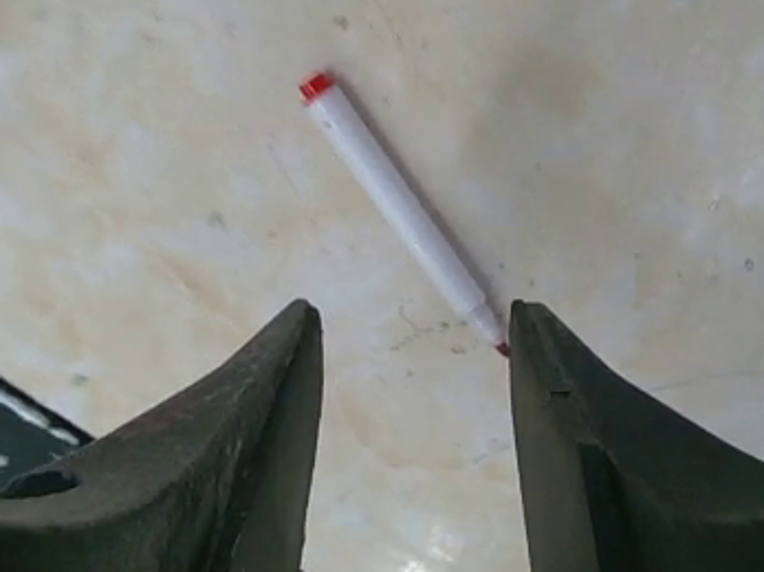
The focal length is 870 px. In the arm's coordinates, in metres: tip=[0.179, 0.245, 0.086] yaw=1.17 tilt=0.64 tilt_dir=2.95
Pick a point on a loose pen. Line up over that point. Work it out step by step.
Loose pen: at (393, 199)
Going straight down, the gripper lands at: (469, 206)
Error right in the picture ≈ -0.019 m
Error up in the picture ≈ 0.002 m
Picture right, in the arm's axes = (cos(yaw), sin(yaw)) = (cos(1.17), sin(1.17)) = (0.390, 0.921)
Picture up, in the arm's axes = (-sin(yaw), cos(yaw)) = (-0.921, 0.390)
Move = error right × picture right + error up × picture up = -0.019 × (0.390, 0.921) + 0.002 × (-0.921, 0.390) = (-0.009, -0.017) m
Goal = tip + move = (0.179, 0.245) + (-0.009, -0.017) = (0.170, 0.228) m
Length of the move = √((-0.009)² + (-0.017)²) = 0.019 m
Lined up already (within 0.02 m)? 0.019 < 0.02, so yes
